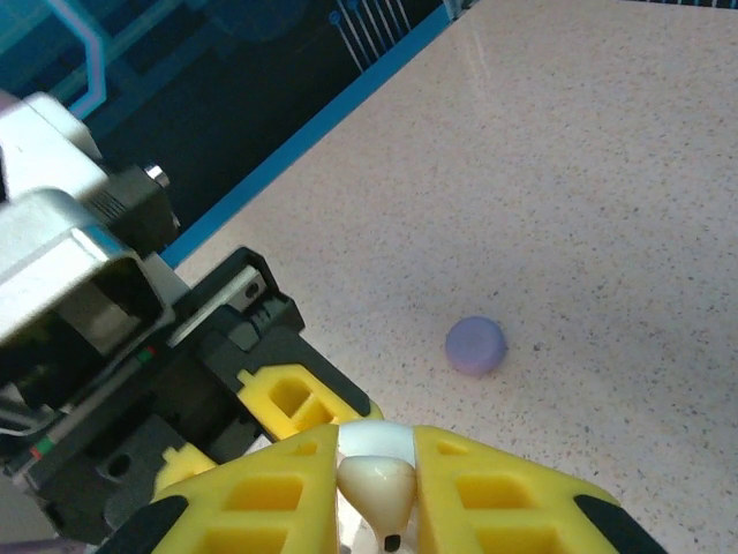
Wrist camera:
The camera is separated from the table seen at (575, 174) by 44.2 cm.
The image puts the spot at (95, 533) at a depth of 13.6 cm.
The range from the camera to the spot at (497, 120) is 53.3 cm.
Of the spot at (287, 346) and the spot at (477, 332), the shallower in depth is the spot at (287, 346).
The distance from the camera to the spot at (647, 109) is 44.9 cm.
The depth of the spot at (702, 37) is 46.9 cm.
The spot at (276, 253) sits 57.4 cm from the camera.
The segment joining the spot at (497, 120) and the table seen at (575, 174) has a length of 13.5 cm.
